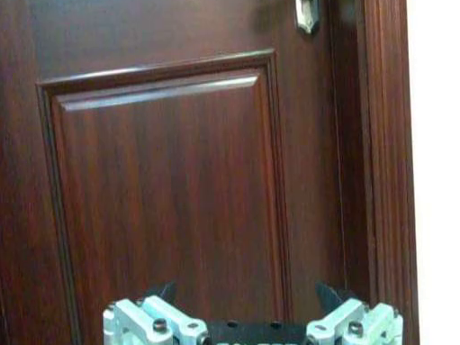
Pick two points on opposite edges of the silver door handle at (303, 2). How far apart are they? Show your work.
Real size ≈ 4.1 cm
Endpoints: (295, 3), (318, 2)
Size in pixels = sqrt((318 - 295)^2 + (3 - 2)^2) = 23 px
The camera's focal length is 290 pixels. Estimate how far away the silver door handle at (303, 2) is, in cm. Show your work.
Distance from the camera = focal length * real size / size in pixels = 290 * 4.1 / 23 = 51.7 cm
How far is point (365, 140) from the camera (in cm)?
48.2
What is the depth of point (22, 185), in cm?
52.1
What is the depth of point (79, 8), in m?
0.516
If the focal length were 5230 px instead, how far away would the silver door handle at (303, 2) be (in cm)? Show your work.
Distance from the camera = focal length * real size / size in pixels = 5230 * 4.1 / 23 = 932.3 cm
